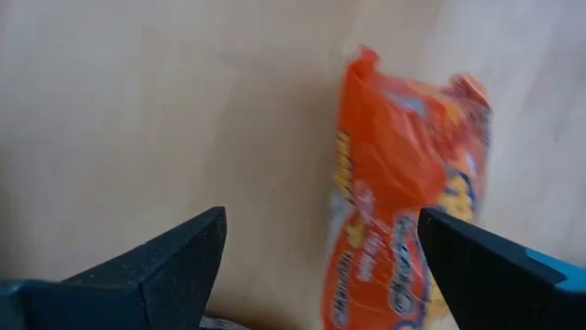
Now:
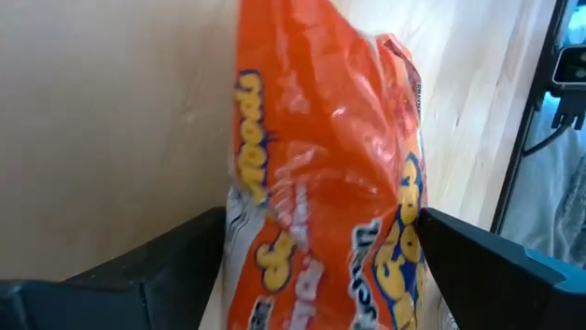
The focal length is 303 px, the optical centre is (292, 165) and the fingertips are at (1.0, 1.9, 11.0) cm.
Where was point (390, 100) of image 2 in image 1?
[434, 139]
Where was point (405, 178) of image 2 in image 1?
[450, 190]
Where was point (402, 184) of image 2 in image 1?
[446, 195]
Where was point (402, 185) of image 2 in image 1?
[446, 195]
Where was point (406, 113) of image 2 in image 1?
[457, 143]
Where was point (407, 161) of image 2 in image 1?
[452, 178]
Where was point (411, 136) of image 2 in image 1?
[462, 159]
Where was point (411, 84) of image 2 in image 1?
[471, 118]
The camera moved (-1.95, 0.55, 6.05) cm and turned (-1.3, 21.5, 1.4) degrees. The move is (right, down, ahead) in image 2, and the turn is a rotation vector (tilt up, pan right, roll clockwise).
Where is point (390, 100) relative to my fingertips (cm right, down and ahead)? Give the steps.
Match in image 1: (434, 139)
Lens distortion: small
With the camera's turn undone = (434, 139) rotated by (1.3, -21.5, -1.4) degrees = (311, 133)
Shift in x = 311 - 390 = -79 px
Pixels from centre = 311 - 292 = 19 px
Depth = (focal length · move right - pixels from centre · move ahead) / shift = (303 · (-1.95) - 19 · 6.05) / (-79) = (-590.85 - 114.95) / (-79) = -705.8 / (-79) = 8.9 cm
Right of the camera = (x - centre x) · depth / focal length = (390 - 292) · 8.9 / 303 = 2.9 cm
Down from the camera = (y - centre y) · depth / focal length = (100 - 165) · 8.9 / 303 = -1.9 cm
From the fingertips = (right, down, depth) - fingertips = (2.9, -1.9, 8.9) - (1.0, 1.9, 11.0) = (1.9, -3.8, -2.1) cm
Is that point where the fingertips would close? no
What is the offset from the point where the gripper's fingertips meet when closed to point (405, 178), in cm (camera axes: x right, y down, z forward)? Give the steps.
Match in image 1: (450, 190)
Lens distortion: small
With the camera's turn undone = (450, 190) rotated by (1.3, -21.5, -1.4) degrees = (324, 179)
Shift in x = 324 - 405 = -81 px
Pixels from centre = 324 - 292 = 32 px
Depth = (focal length · move right - pixels from centre · move ahead) / shift = (303 · (-1.95) - 32 · 6.05) / (-81) = (-590.85 - 193.6) / (-81) = -784.45 / (-81) = 9.7 cm
Right of the camera = (x - centre x) · depth / focal length = (405 - 292) · 9.7 / 303 = 3.6 cm
Down from the camera = (y - centre y) · depth / focal length = (178 - 165) · 9.7 / 303 = 0.4 cm
From the fingertips = (right, down, depth) - fingertips = (3.6, 0.4, 9.7) - (1.0, 1.9, 11.0) = (2.6, -1.5, -1.3) cm
Is that point where the fingertips would close? no
